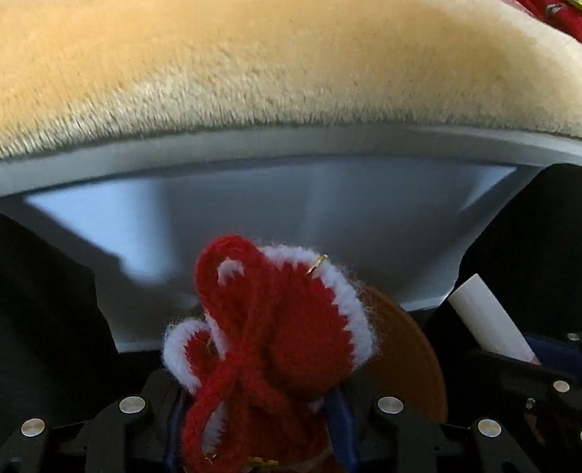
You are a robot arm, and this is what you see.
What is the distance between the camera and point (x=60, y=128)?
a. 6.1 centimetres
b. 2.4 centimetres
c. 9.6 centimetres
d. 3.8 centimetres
c.
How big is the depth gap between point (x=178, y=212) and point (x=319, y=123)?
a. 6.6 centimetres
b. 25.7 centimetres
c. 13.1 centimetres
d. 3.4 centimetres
a.
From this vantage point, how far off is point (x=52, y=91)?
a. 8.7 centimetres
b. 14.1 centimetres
a.
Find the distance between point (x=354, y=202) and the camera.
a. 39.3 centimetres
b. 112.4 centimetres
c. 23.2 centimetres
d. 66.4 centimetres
c.
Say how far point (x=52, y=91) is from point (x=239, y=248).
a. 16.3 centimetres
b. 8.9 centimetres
b.
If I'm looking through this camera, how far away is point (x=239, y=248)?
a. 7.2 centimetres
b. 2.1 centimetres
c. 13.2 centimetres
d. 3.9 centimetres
a.
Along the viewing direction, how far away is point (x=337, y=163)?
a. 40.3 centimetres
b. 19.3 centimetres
b.
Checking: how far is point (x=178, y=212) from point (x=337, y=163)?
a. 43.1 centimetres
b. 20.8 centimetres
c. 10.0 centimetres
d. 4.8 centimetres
c.
